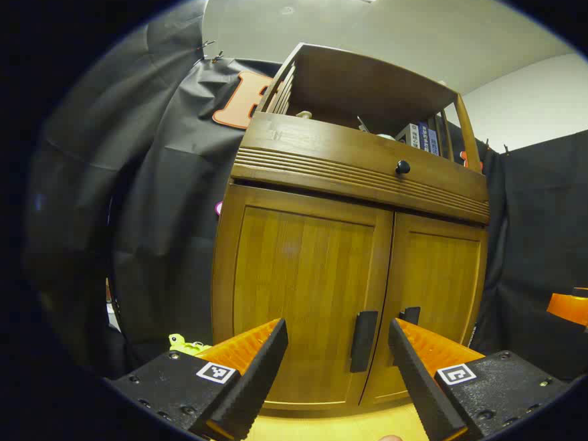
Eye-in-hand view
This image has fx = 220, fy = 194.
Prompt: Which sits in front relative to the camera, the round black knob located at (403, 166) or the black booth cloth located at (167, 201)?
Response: round black knob

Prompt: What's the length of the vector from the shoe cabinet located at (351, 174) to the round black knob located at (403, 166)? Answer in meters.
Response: 0.096

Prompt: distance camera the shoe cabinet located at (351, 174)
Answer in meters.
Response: 0.333

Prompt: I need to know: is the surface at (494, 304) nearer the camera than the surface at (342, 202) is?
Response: no

